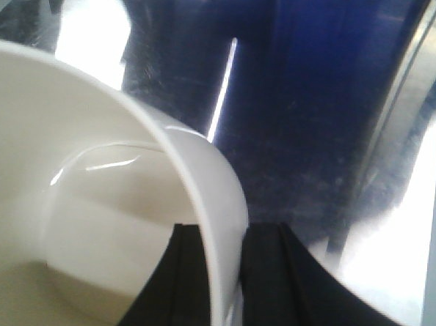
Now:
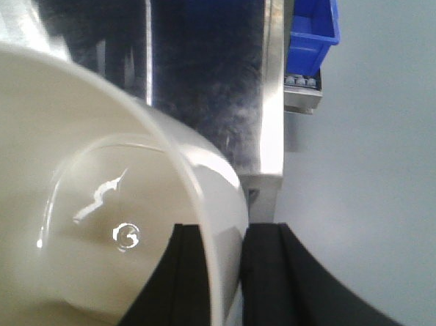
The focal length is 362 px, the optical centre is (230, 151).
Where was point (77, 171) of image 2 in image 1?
[72, 168]
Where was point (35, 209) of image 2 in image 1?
[29, 207]
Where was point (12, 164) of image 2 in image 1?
[5, 161]
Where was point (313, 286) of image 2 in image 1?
on the gripper
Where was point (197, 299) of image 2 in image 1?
on the gripper
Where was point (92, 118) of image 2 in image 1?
[86, 114]
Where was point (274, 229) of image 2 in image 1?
on the gripper
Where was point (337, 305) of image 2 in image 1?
on the gripper
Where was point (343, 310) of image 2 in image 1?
on the gripper
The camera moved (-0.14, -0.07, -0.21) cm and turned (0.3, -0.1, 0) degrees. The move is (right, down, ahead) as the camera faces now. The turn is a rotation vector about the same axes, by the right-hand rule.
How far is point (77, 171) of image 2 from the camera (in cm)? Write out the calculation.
Same point in image 1: (72, 168)
Lens distortion: small
Corrected for the turn = (72, 168) rotated by (-0.3, 0.1, 0) degrees = (73, 170)
Shift in x = 73 - 77 = -4 px, too small to triangulate
Depth: about 17.3 cm
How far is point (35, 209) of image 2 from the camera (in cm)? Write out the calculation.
Same point in image 1: (29, 207)
Lens distortion: small
Corrected for the turn = (29, 207) rotated by (-0.3, 0.1, 0) degrees = (30, 209)
Shift in x = 30 - 35 = -5 px, too small to triangulate
Depth: about 17.1 cm
